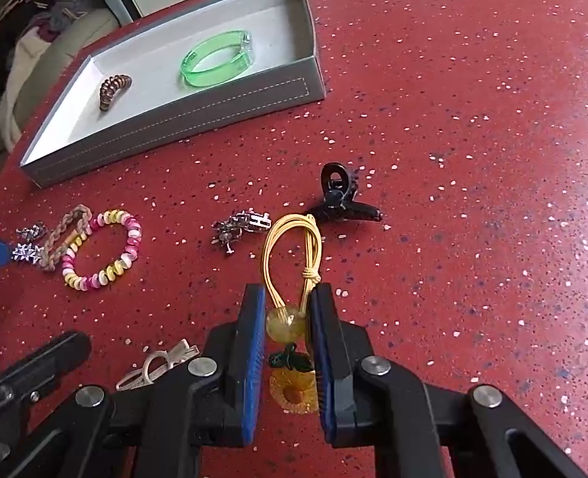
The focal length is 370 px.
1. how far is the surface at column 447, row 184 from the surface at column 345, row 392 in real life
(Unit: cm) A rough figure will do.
14 centimetres.
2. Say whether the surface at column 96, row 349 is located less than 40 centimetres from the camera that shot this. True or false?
True.
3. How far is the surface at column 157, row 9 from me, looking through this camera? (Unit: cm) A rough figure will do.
99 centimetres.
